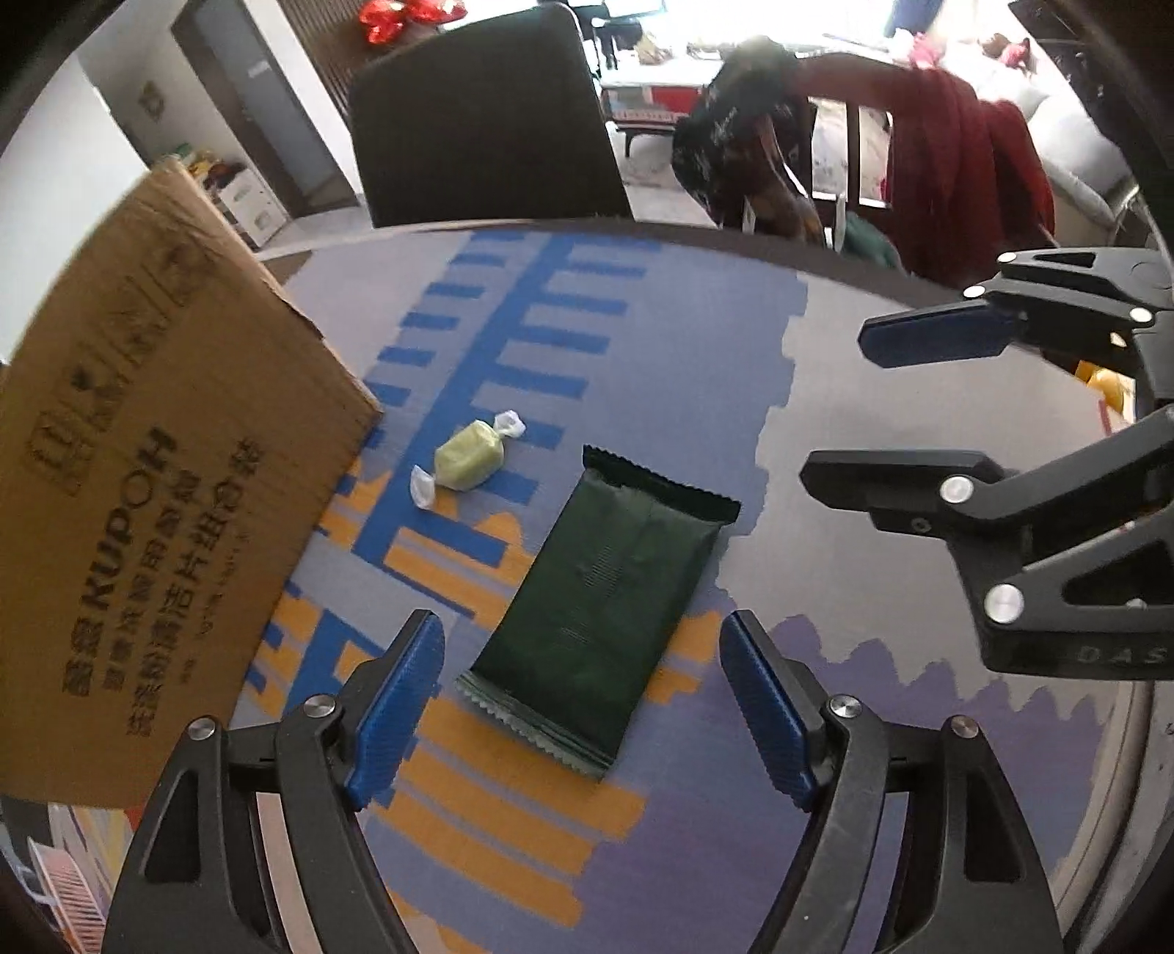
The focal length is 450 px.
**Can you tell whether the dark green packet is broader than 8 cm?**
no

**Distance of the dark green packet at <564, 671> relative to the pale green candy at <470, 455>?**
8.1 cm

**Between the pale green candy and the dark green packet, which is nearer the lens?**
the dark green packet

